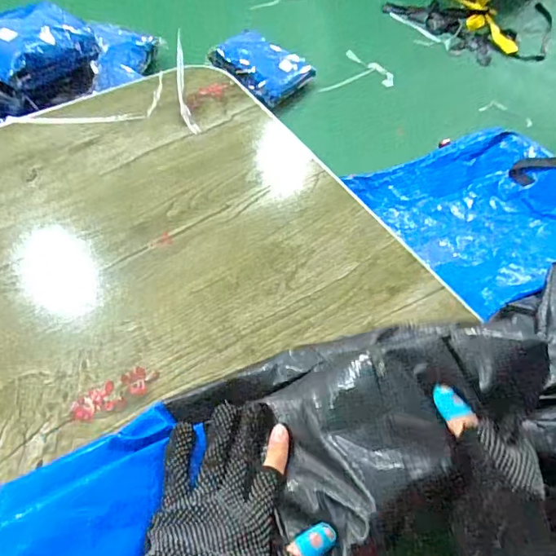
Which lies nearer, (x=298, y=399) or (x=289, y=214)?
(x=298, y=399)

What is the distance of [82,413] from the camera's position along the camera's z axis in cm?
39.5

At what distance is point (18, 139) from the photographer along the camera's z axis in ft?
1.843

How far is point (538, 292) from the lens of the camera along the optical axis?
2.578ft

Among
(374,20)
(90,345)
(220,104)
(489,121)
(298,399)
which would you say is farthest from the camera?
(374,20)

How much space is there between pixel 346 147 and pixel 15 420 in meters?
1.200

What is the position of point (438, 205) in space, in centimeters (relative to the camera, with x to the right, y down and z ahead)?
(35.2, -15.9, 103.7)

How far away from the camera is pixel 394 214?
102.1 cm

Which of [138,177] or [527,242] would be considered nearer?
[138,177]

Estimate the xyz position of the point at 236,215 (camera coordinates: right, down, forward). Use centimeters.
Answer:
(-4.6, -7.0, 52.6)

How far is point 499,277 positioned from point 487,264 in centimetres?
6.2

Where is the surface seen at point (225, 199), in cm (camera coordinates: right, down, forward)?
(-6.0, -9.0, 53.7)

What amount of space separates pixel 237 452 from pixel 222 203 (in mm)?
279

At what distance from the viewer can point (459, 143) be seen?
110.4 centimetres

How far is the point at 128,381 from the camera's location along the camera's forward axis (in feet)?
1.360

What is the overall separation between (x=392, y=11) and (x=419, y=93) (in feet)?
1.408

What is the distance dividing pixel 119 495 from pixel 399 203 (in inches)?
33.87

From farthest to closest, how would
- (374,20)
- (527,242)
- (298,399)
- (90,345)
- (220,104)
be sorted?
(374,20) > (527,242) > (220,104) > (90,345) > (298,399)

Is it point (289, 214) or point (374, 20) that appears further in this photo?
point (374, 20)

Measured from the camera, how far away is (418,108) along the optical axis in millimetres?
1437

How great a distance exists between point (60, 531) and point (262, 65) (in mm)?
1279

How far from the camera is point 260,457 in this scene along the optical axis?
362mm

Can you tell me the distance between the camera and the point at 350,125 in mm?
1397
